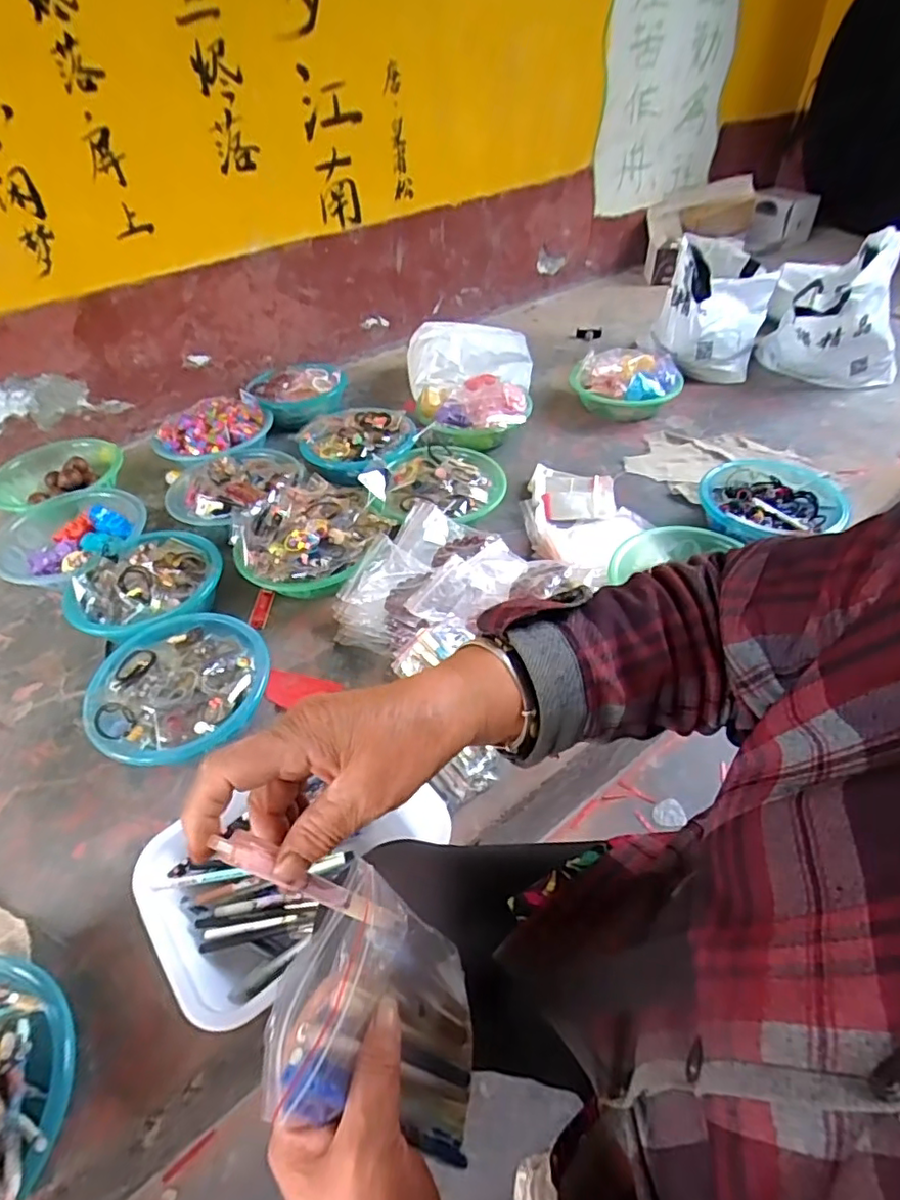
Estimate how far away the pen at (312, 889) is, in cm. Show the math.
Edges: (214, 837), (397, 927)
True size across the view: about 10.0 cm
Size in pixels = sqrt((397 - 214)^2 + (927 - 837)^2) = 204 px
Focal length: about 600 px
Depth = focal length * true size / size in pixels = 600 * 10.0 / 204 = 29.4 cm
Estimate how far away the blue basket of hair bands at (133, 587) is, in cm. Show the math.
Edges: (63, 614), (221, 555)
True size across the view: about 25.7 cm
Size in pixels = sqrt((221 - 63)^2 + (614 - 555)^2) = 169 px
Depth = focal length * true size / size in pixels = 600 * 25.7 / 169 = 91.2 cm
